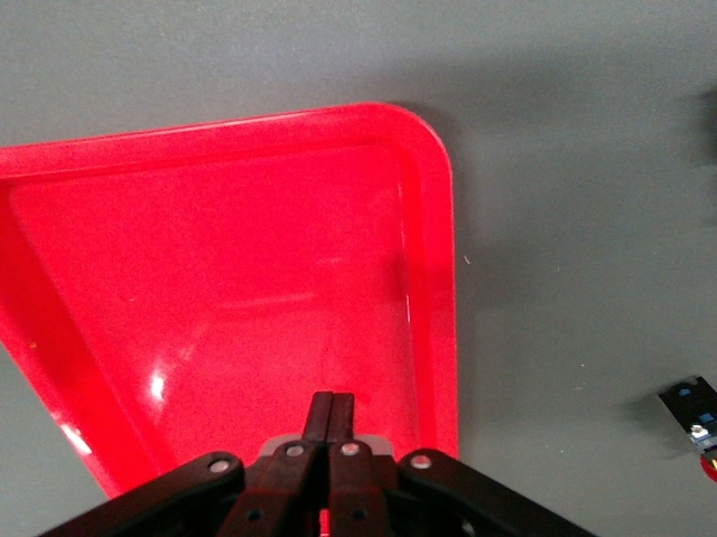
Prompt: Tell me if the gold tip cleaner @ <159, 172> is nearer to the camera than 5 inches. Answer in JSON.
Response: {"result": null}

